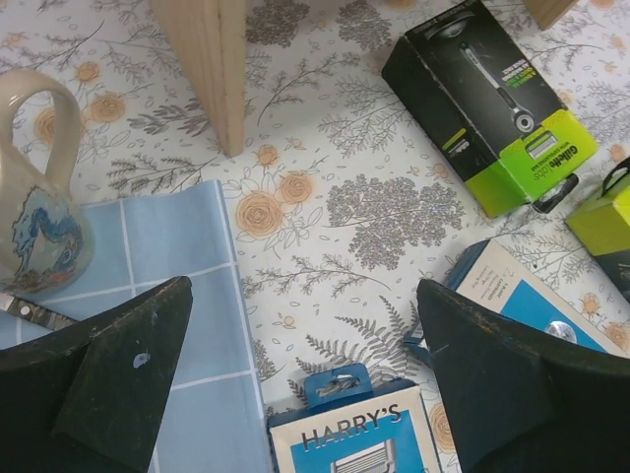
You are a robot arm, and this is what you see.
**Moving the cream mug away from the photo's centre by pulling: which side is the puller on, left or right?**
left

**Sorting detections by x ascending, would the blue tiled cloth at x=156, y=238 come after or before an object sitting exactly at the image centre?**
before

